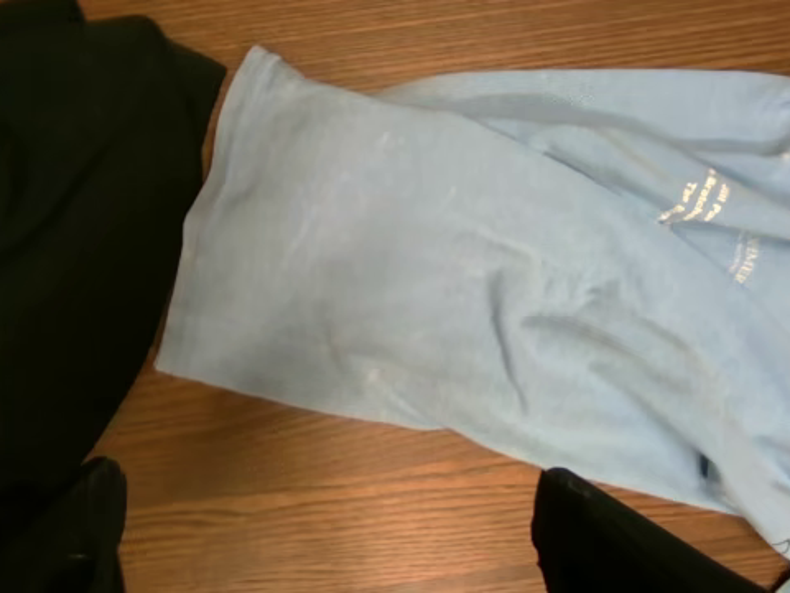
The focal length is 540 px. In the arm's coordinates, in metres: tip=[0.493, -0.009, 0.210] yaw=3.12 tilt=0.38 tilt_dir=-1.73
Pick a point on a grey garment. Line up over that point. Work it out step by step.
Grey garment: pixel (519, 257)
Going straight down, the gripper lands at: (308, 326)
Gap right in the image ≈ 0.121 m
Gap up in the image ≈ 0.041 m
Image right, in the arm's axes = (cos(yaw), sin(yaw)) = (cos(3.12), sin(3.12)) = (-1.000, 0.022)
Image up, in the arm's axes = (-sin(yaw), cos(yaw)) = (-0.022, -1.000)
Move = gap right * image right + gap up * image up = 0.121 * (-1.000, 0.022) + 0.041 * (-0.022, -1.000) = (-0.122, -0.038) m
Goal = tip + move = (0.493, -0.009) + (-0.122, -0.038) = (0.371, -0.047) m
Distance to move = sqrt((-0.122)^2 + (-0.038)^2) = 0.128 m
Lined up before the move (within 0.02 m)? 0.128 >= 0.02, so no
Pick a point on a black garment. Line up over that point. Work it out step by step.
Black garment: pixel (7, 126)
Going straight down, the gripper lands at: (308, 326)
Gap right in the image ≈ -0.158 m
Gap up in the image ≈ 0.107 m
Image right, in the arm's axes = (cos(yaw), sin(yaw)) = (cos(3.12), sin(3.12)) = (-1.000, 0.022)
Image up, in the arm's axes = (-sin(yaw), cos(yaw)) = (-0.022, -1.000)
Move = gap right * image right + gap up * image up = -0.158 * (-1.000, 0.022) + 0.107 * (-0.022, -1.000) = (0.156, -0.110) m
Goal = tip + move = (0.493, -0.009) + (0.156, -0.110) = (0.649, -0.119) m
Distance to move = sqrt(0.156^2 + (-0.110)^2) = 0.191 m
Lined up before the move (within 0.02 m)? 0.191 >= 0.02, so no
